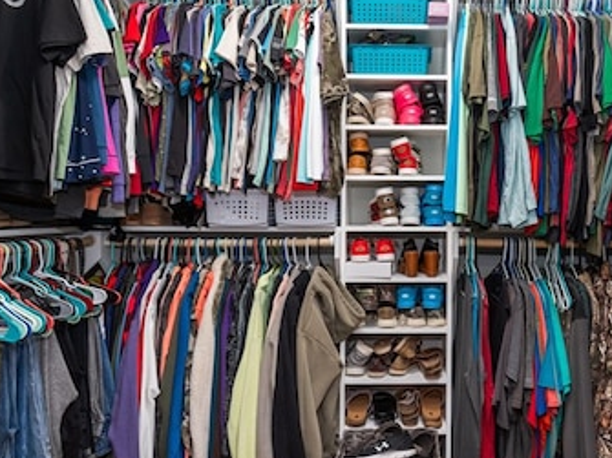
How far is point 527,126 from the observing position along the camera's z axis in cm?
217

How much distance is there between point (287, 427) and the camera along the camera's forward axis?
2142 mm

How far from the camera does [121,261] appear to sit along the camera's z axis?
2651 millimetres

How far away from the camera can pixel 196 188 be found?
241 centimetres

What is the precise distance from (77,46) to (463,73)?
4.24 ft

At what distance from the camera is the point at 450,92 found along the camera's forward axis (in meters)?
2.34

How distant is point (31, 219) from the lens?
7.16 feet

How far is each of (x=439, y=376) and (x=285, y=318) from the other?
703mm

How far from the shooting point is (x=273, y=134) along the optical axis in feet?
7.72

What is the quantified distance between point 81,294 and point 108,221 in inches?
21.8

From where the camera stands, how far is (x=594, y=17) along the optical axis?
2206 millimetres

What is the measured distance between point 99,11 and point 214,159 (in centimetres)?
59

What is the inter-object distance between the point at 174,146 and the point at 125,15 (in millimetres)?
571

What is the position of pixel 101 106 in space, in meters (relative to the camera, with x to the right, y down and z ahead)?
(-0.65, -0.39, 2.13)

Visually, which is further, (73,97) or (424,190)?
(424,190)

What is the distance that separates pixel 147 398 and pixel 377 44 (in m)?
1.65

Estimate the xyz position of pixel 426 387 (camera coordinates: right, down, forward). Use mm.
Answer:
(526, 692, 2549)

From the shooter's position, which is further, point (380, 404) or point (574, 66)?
point (380, 404)

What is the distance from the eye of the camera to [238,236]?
2757mm

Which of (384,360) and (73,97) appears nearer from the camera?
(73,97)

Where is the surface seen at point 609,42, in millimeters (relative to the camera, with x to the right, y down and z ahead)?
(1123, -694, 2132)
